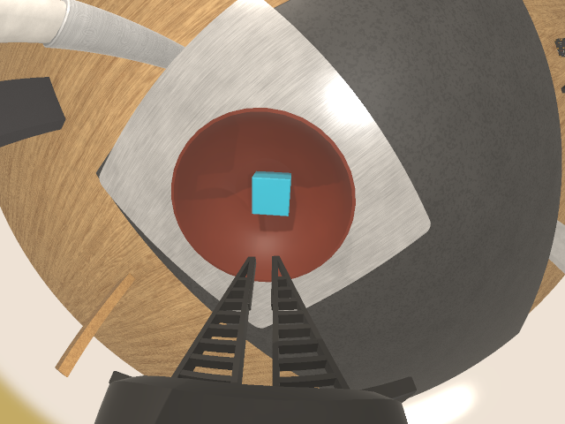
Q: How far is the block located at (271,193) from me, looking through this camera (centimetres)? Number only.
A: 20.5
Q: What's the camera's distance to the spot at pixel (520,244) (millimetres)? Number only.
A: 250
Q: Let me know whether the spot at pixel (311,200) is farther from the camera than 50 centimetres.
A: No.
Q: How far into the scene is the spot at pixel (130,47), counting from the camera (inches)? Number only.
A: 11.6
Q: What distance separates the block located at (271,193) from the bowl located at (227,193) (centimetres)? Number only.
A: 5.7
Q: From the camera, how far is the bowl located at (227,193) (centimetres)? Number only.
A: 23.3
